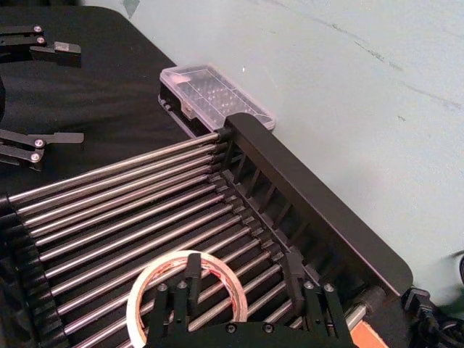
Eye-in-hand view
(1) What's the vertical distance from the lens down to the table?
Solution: approx. 0.258 m
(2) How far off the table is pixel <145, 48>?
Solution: approx. 0.000 m
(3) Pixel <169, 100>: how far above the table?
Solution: approx. 0.025 m
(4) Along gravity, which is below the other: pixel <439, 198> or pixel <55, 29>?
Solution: pixel <55, 29>
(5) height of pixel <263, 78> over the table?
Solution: approx. 0.086 m
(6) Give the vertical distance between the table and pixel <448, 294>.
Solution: approx. 0.024 m
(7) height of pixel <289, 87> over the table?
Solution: approx. 0.098 m
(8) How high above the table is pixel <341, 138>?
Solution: approx. 0.087 m
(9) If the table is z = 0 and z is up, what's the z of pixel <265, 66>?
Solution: approx. 0.102 m
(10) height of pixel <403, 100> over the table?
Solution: approx. 0.156 m
